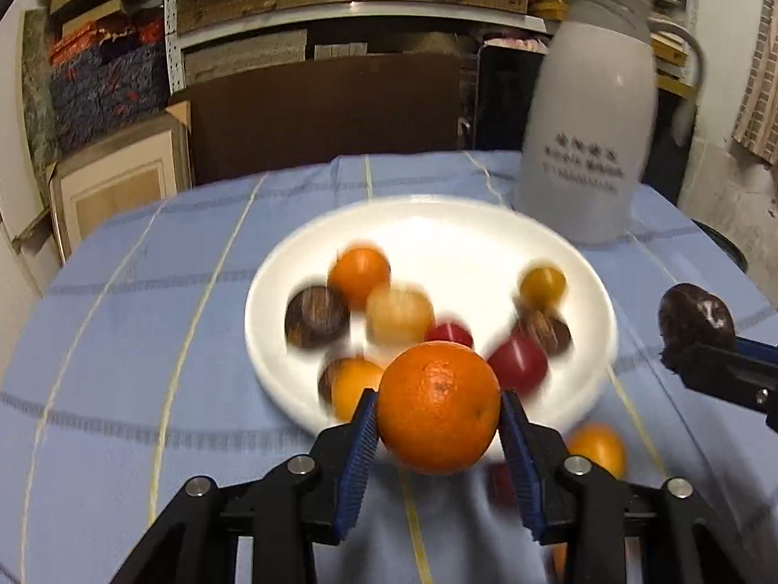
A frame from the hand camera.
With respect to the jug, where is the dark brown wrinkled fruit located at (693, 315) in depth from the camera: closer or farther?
Closer.

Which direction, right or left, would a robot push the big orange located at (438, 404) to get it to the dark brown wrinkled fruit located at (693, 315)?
Right.

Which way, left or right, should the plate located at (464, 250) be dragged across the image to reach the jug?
Right.

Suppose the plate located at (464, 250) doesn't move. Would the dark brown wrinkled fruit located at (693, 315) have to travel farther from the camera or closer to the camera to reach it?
Farther.

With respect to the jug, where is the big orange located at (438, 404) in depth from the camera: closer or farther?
Closer.

